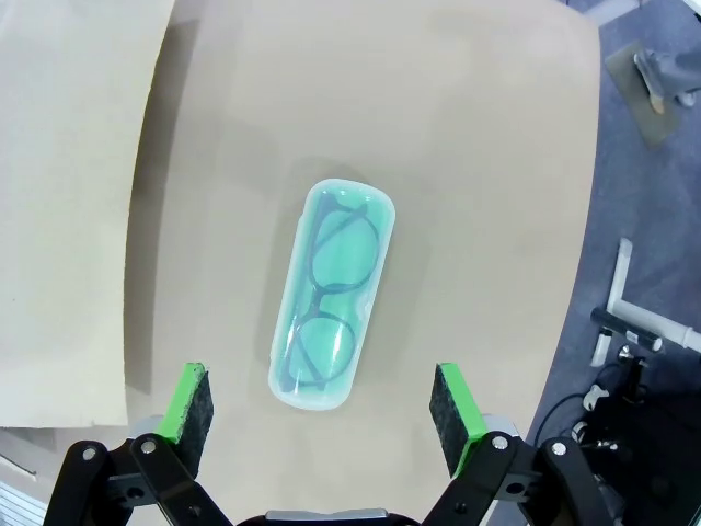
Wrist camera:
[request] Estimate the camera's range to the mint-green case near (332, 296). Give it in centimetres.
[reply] 26.3 centimetres
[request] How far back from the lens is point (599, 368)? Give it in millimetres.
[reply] 1296 millimetres
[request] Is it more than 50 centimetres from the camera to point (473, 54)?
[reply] No
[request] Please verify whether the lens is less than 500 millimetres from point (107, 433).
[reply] Yes
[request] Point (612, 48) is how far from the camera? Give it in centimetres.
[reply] 111.7 centimetres
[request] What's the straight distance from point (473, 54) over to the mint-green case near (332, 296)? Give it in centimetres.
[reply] 21.2 centimetres
